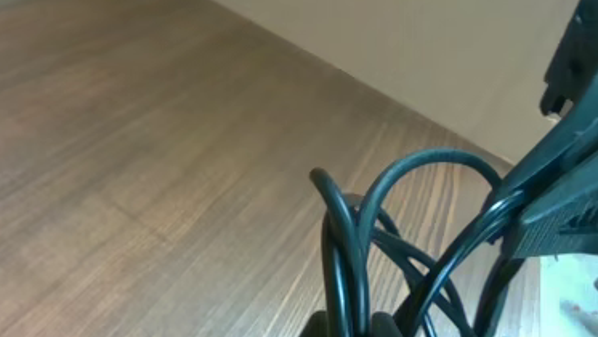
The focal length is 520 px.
From the camera's point of view, which is nearer: pixel 137,98 or pixel 84,194?
A: pixel 84,194 B: pixel 137,98
A
Estimate the true distance between pixel 137,98 and pixel 132,255.
A: 11 cm B: 24 cm
B
Could you estimate how far pixel 279,124 is from the camera?
A: 109 cm B: 73 cm
B
Camera distance of pixel 290,20?
A: 175 cm B: 89 cm
B
camera to pixel 132,255 longer than camera to pixel 560,113?
A: Yes B: No
A
Depth to pixel 214,8, please.
A: 9 cm B: 41 cm C: 19 cm D: 91 cm
D
